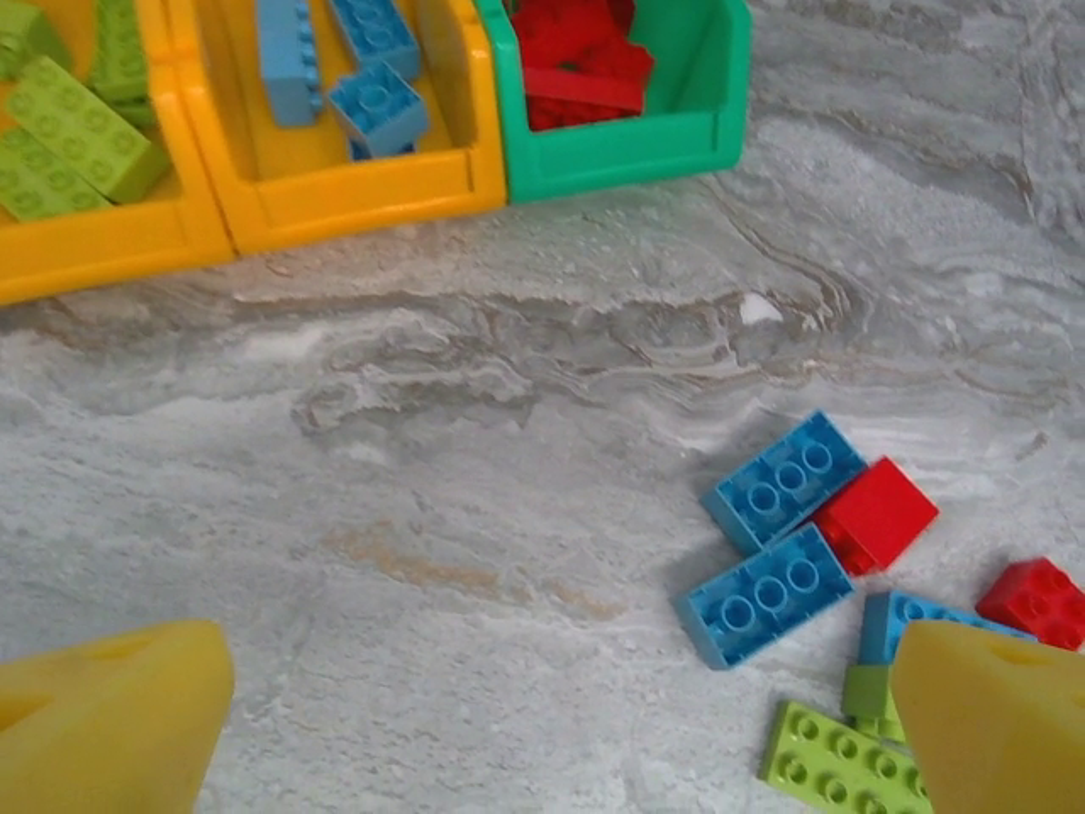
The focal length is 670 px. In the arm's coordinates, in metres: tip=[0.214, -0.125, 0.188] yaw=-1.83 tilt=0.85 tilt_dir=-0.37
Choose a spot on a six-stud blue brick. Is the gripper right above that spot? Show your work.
Six-stud blue brick: pixel (777, 487)
Spot straight below the gripper: (504, 676)
Error right in the image ≈ 0.111 m
Error up in the image ≈ 0.074 m
Image right, in the arm's axes = (cos(yaw), sin(yaw)) = (cos(-1.83), sin(-1.83)) = (-0.256, -0.967)
Image up, in the arm's axes = (-sin(yaw), cos(yaw)) = (0.967, -0.256)
Move = error right × image right + error up × image up = 0.111 × (-0.256, -0.967) + 0.074 × (0.967, -0.256) = (0.043, -0.126) m
Goal = tip + move = (0.214, -0.125) + (0.043, -0.126) = (0.257, -0.251) m
Length of the move = √(0.043² + (-0.126)²) = 0.133 m
Lined up (within 0.02 m)? 0.133 ≥ 0.02, so no
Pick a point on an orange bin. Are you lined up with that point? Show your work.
Orange bin: pixel (55, 255)
Spot straight below the gripper: (504, 676)
Error right in the image ≈ -0.185 m
Error up in the image ≈ 0.153 m
Image right, in the arm's axes = (cos(yaw), sin(yaw)) = (cos(-1.83), sin(-1.83)) = (-0.256, -0.967)
Image up, in the arm's axes = (-sin(yaw), cos(yaw)) = (0.967, -0.256)
Move = error right × image right + error up × image up = -0.185 × (-0.256, -0.967) + 0.153 × (0.967, -0.256) = (0.195, 0.140) m
Goal = tip + move = (0.214, -0.125) + (0.195, 0.140) = (0.409, 0.015) m
Length of the move = √(0.195² + 0.140²) = 0.240 m
Lined up (within 0.02 m)? 0.240 ≥ 0.02, so no
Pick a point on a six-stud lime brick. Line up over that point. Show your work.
Six-stud lime brick: pixel (58, 111)
Spot straight below the gripper: (504, 676)
Error right in the image ≈ -0.210 m
Error up in the image ≈ 0.233 m
Image right, in the arm's axes = (cos(yaw), sin(yaw)) = (cos(-1.83), sin(-1.83)) = (-0.256, -0.967)
Image up, in the arm's axes = (-sin(yaw), cos(yaw)) = (0.967, -0.256)
Move = error right × image right + error up × image up = -0.210 × (-0.256, -0.967) + 0.233 × (0.967, -0.256) = (0.279, 0.143) m
Goal = tip + move = (0.214, -0.125) + (0.279, 0.143) = (0.493, 0.018) m
Length of the move = √(0.279² + 0.143²) = 0.314 m
Lined up before moving (within 0.02 m)? 0.314 ≥ 0.02, so no
